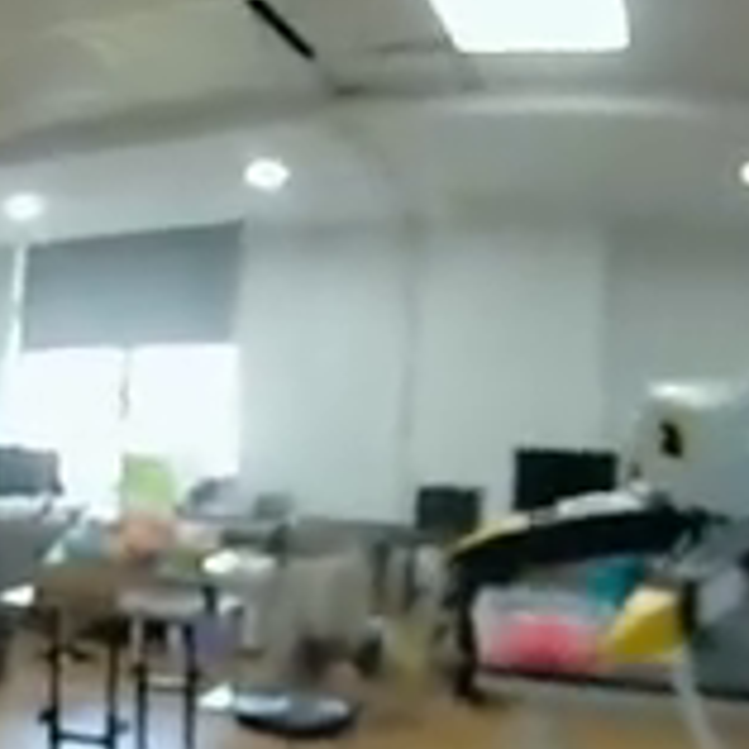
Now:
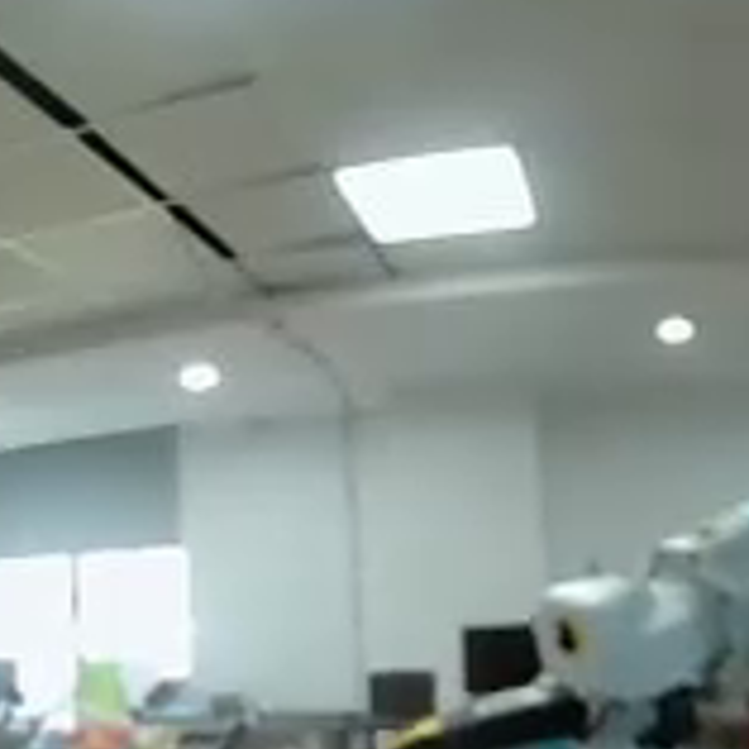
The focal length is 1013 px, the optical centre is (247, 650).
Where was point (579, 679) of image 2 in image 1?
[678, 488]
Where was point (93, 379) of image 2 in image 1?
[155, 172]
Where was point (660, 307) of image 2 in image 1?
[746, 149]
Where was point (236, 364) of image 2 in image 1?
[304, 166]
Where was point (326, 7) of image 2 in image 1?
out of view
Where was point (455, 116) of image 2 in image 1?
out of view
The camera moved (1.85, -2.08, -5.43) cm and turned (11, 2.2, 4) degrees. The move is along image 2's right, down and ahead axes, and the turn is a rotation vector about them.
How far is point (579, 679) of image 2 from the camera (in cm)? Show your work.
Same point in image 1: (678, 488)
Lens distortion: too large to triangulate
Depth ≈ 58.6 cm
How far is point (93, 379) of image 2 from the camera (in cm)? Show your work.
Same point in image 1: (155, 172)
Lens distortion: too large to triangulate
Depth ≈ 477.9 cm
